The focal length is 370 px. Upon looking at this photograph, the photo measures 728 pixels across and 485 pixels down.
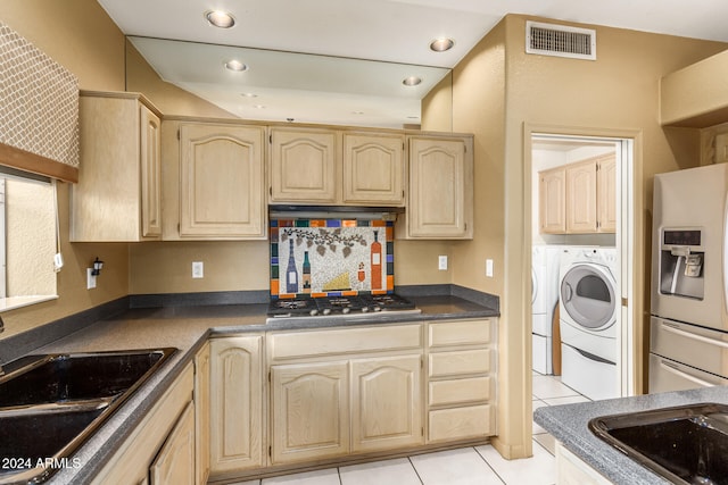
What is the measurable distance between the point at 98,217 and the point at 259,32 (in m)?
1.50

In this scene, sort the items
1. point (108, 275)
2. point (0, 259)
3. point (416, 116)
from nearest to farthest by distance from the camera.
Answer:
point (0, 259)
point (108, 275)
point (416, 116)

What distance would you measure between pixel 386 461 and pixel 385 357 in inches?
25.8

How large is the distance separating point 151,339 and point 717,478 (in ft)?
6.73

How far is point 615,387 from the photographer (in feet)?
8.66

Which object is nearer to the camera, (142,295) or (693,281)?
(693,281)

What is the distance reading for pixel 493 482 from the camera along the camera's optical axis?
208 centimetres

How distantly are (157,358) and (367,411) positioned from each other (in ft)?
4.07

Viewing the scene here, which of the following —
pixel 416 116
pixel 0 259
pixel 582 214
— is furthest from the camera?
pixel 582 214

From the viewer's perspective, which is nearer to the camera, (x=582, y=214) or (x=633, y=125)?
(x=633, y=125)

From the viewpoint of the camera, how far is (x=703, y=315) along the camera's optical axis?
2029mm

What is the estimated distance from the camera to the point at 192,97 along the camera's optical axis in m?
2.55

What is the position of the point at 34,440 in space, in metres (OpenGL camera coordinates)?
(-0.93, -0.56, -1.05)

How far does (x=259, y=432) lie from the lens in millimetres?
2100

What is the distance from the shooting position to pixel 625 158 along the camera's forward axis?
8.25 ft

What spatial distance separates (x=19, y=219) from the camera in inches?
62.2

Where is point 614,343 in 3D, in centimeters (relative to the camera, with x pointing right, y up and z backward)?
(190, -77, -282)

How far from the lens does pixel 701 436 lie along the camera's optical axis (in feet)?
2.99

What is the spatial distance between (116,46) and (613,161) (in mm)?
3902

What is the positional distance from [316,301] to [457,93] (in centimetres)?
187

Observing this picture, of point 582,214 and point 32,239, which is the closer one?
point 32,239

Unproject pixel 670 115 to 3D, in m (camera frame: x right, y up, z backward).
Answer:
(1.99, 0.83, -2.42)

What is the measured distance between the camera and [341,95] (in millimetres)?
2809
